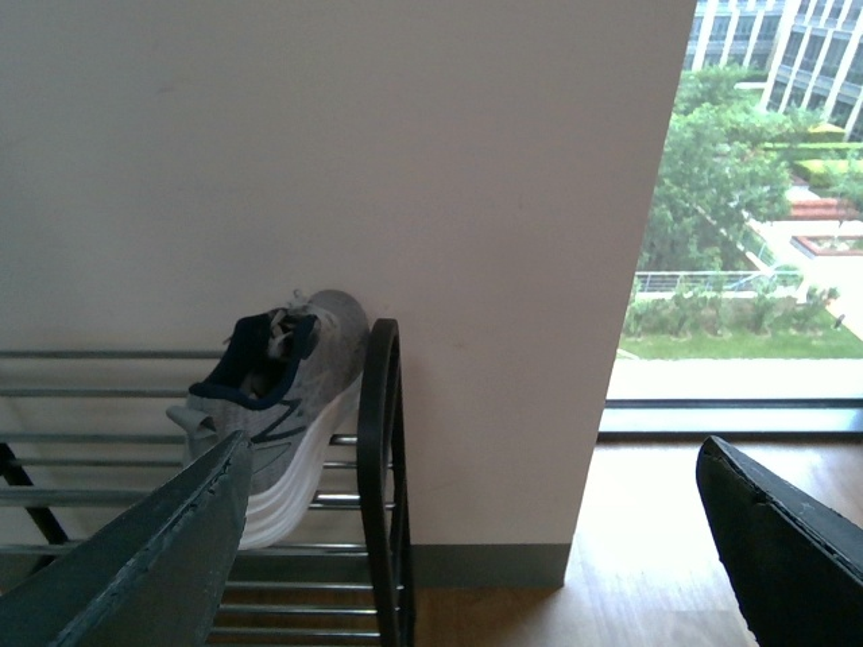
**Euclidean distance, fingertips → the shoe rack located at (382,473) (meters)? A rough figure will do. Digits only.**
0.32

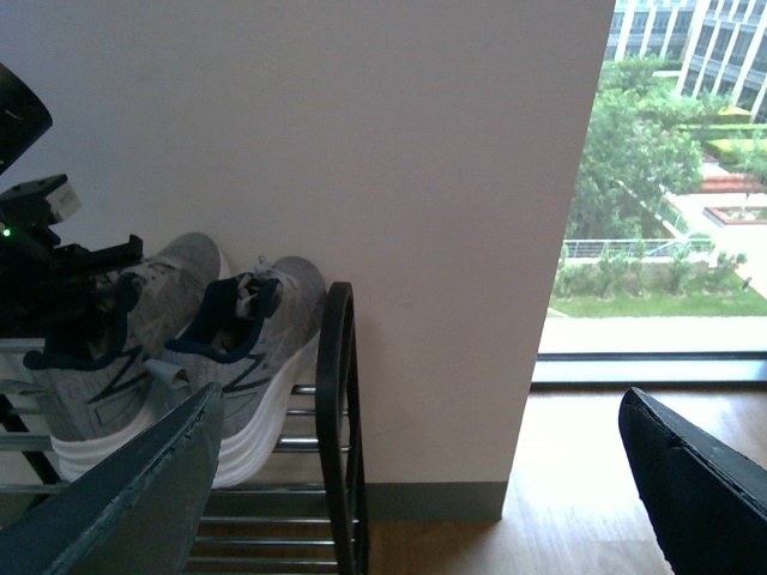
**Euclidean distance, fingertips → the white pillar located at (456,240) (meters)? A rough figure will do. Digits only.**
0.44

